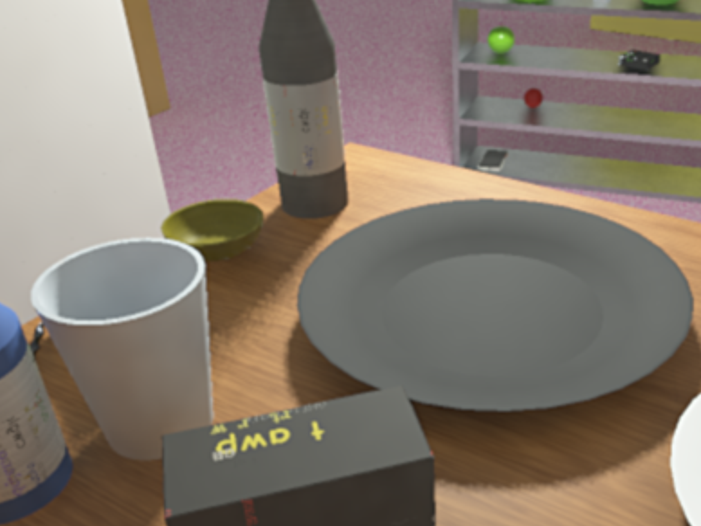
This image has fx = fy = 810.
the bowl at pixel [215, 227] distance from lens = 68.8 centimeters
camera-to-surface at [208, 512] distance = 33.2 centimeters
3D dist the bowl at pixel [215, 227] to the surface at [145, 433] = 26.9 centimeters
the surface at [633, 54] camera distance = 213.0 centimeters
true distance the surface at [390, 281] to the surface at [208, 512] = 29.1 centimeters
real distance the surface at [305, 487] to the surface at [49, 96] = 73.3 centimeters
